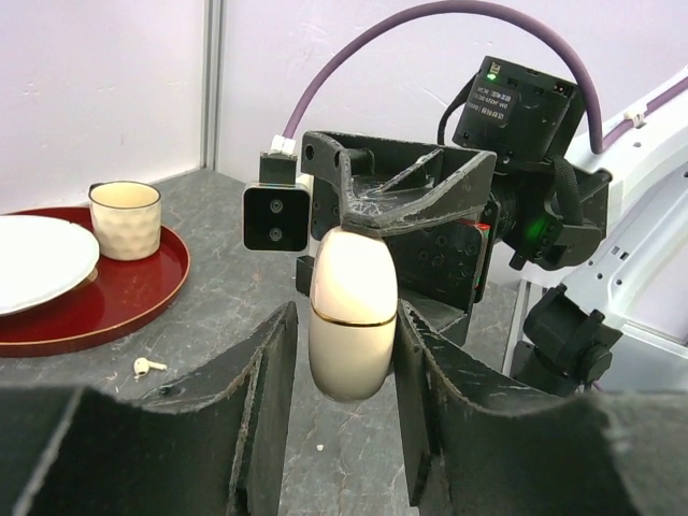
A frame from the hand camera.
Depth to the spot at 138,133, please. Use m. No need to be exact. Answer: 0.78 metres
So which is further, the spot at 251,36 or the spot at 416,161? Answer: the spot at 251,36
How far from the spot at 473,165 is the spot at 644,89? Use m. No need to be exact. Answer: 0.61 metres
Range to the spot at 644,89? Use m. No need to be exact. Answer: 0.60 metres
Am I right that the spot at 473,165 is closer to the camera than the spot at 621,346, or not? Answer: yes
If I'm looking through this camera, how far away is the spot at 586,189? Use m. No need to be exact. Answer: 0.29 metres
Estimate the true distance between the spot at 621,346 and the spot at 586,189. Use m. No need to be exact. Answer: 0.50 metres
The spot at 416,161 from the spot at 138,133, distance? Use m. No need to be exact. Answer: 0.77 metres
